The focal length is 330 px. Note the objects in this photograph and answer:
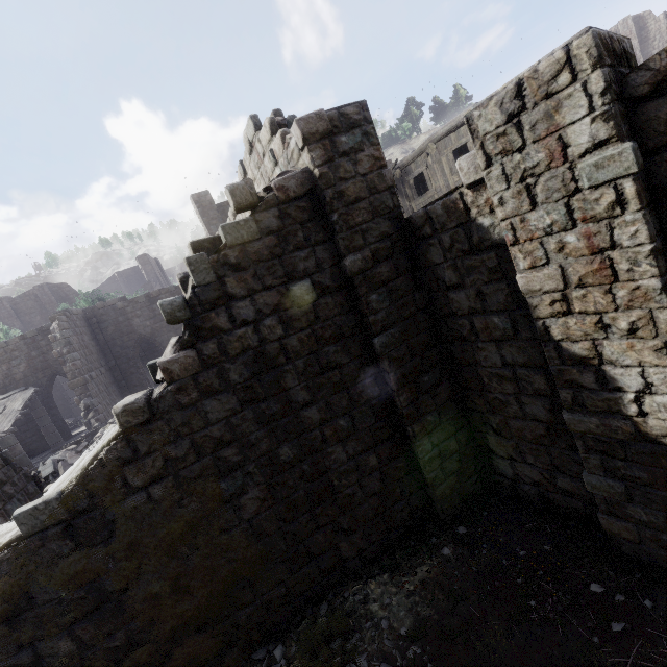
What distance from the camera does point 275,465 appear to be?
5.51 metres

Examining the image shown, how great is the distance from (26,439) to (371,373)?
24.3 metres

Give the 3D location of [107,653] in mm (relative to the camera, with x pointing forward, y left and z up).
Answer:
(4672, 3161, -4489)

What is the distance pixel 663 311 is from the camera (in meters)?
3.32

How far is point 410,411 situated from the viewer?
6023 millimetres

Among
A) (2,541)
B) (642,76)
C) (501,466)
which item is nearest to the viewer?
(642,76)

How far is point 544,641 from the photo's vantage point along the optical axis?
4.18 m

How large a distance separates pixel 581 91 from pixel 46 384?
87.7 ft

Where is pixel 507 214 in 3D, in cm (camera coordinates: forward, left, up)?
(405, -211, 145)

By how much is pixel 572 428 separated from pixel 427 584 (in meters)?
3.37

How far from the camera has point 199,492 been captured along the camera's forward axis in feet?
16.6

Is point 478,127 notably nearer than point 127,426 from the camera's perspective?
Yes

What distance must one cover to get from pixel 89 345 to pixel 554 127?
23.0 m

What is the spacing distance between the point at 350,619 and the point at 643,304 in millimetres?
5692

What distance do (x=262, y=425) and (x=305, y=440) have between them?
0.80m

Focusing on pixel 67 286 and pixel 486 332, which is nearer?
pixel 486 332

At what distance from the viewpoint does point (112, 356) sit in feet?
69.6

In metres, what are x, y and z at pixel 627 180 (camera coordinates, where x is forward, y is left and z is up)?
(3.13, -2.76, 1.43)

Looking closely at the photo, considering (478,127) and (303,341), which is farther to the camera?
(303,341)

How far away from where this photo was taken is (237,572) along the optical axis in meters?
5.23

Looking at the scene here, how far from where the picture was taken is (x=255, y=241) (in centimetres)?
529

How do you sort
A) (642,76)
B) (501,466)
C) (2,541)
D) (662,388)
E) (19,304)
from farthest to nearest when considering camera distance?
(19,304) > (501,466) > (2,541) > (662,388) > (642,76)

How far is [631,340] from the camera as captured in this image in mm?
3619
